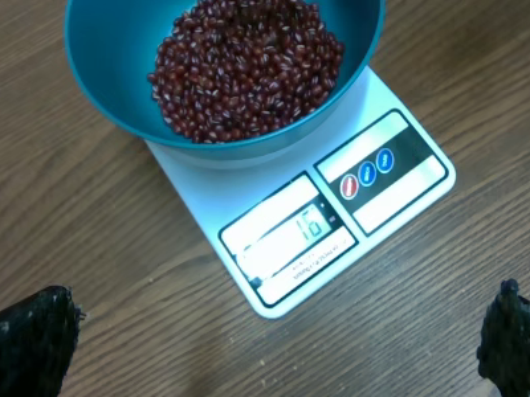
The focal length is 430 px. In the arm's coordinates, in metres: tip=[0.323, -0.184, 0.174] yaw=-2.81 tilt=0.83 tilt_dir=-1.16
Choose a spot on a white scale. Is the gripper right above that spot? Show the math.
White scale: at (298, 209)
Spot straight below the gripper: (307, 322)
Gap right in the picture ~ -0.004 m
Gap up in the picture ~ 0.065 m
Picture right, in the arm's axes = (cos(yaw), sin(yaw)) = (cos(-2.81), sin(-2.81)) = (-0.946, -0.326)
Picture up, in the arm's axes = (-sin(yaw), cos(yaw)) = (0.326, -0.946)
Move = gap right * picture right + gap up * picture up = -0.004 * (-0.946, -0.326) + 0.065 * (0.326, -0.946) = (0.025, -0.060) m
Goal = tip + move = (0.323, -0.184) + (0.025, -0.060) = (0.348, -0.244) m
Length of the move = sqrt(0.025**2 + (-0.060)**2) = 0.065 m
Lined up (within 0.02 m)? 0.065 >= 0.02, so no
